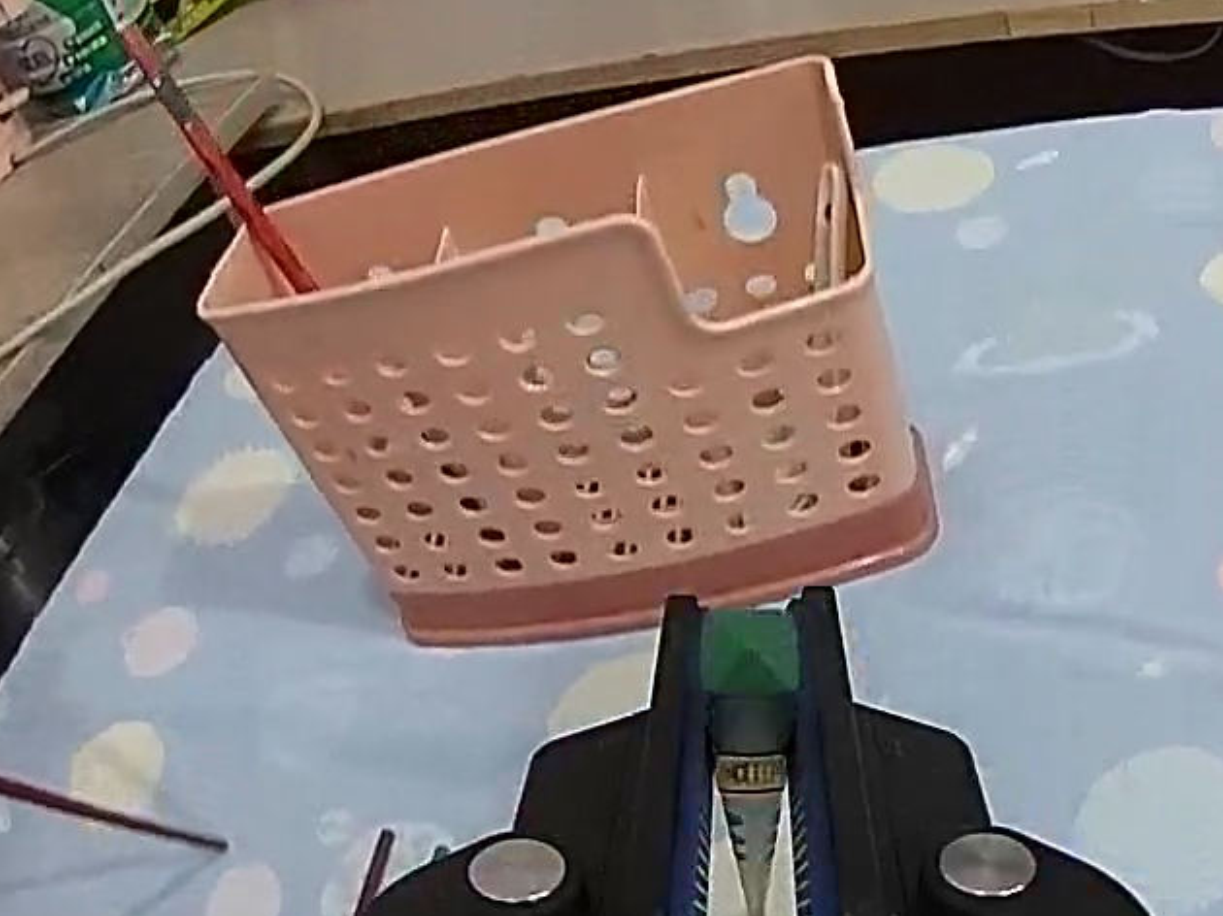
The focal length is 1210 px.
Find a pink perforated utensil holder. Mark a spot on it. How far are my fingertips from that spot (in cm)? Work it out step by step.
Where the fingertips would meet: pixel (764, 669), depth ≈ 12.9 cm
Pink perforated utensil holder: pixel (589, 369), depth ≈ 32.2 cm
Forward = object depth - fingertip depth = 32.2 - 12.9 = 19.3 cm
Right of the fingertips ≈ -4.5 cm
Down from the fingertips ≈ -2.8 cm
Straight-line distance = √(forward² + right² + down²) = √(19.3² + (-4.5)² + (-2.8)²) = 20.0 cm
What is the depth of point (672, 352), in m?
0.32
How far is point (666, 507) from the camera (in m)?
0.36
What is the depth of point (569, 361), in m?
0.32
